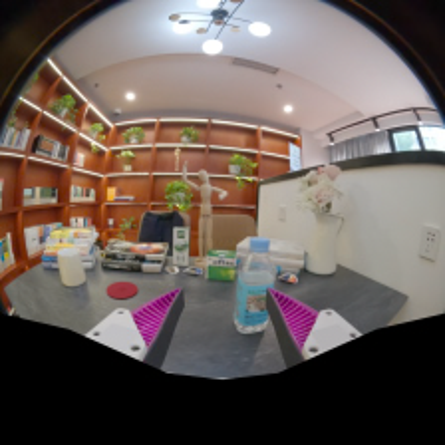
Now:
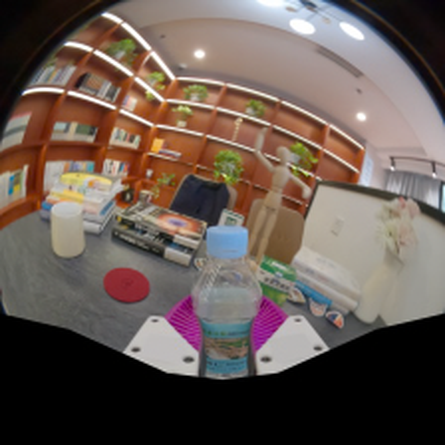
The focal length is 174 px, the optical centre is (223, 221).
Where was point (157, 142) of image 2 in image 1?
[111, 190]
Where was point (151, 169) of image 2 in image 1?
[112, 218]
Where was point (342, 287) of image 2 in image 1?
[284, 252]
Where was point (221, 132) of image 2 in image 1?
[164, 166]
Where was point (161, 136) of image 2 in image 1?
[113, 184]
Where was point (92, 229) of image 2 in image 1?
[86, 266]
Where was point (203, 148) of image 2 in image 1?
[152, 185]
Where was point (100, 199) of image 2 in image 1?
[86, 244]
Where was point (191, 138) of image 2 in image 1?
[139, 179]
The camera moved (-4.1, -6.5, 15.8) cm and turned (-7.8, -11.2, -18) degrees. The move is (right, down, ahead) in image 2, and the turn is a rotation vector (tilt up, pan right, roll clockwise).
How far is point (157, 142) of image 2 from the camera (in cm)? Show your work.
Match in image 1: (111, 190)
Lens distortion: too large to triangulate
Depth by eye ≈ 216.1 cm
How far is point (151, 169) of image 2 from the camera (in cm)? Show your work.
Match in image 1: (112, 218)
Lens distortion: too large to triangulate
Depth by eye ≈ 240.8 cm
